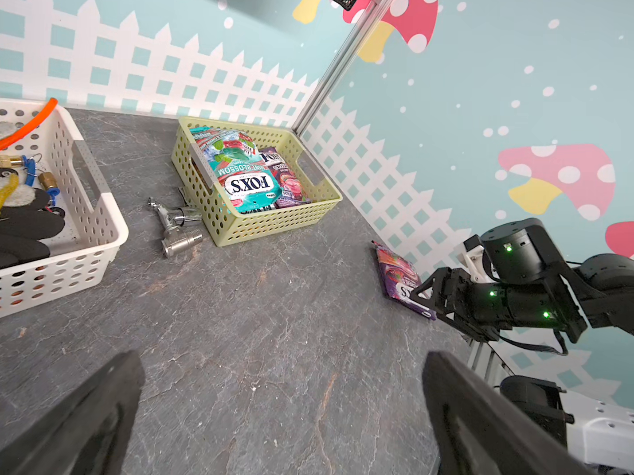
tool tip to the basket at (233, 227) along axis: 30.8 cm
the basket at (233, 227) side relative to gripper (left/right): Left
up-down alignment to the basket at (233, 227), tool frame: Down 13.6 cm
